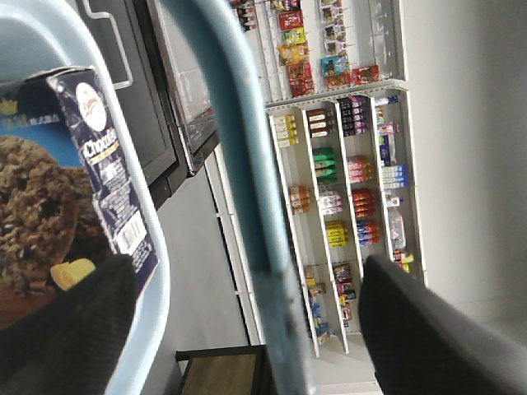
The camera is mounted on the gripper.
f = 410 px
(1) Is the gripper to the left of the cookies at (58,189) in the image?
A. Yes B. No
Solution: B
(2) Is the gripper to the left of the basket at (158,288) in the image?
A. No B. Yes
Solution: A
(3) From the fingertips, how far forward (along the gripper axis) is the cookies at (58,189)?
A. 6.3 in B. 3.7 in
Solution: B
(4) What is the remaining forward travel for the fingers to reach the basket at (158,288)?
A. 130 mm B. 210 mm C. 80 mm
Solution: A
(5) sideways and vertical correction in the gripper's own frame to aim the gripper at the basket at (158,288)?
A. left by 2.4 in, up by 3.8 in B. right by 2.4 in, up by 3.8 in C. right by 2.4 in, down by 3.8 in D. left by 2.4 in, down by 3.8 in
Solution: D
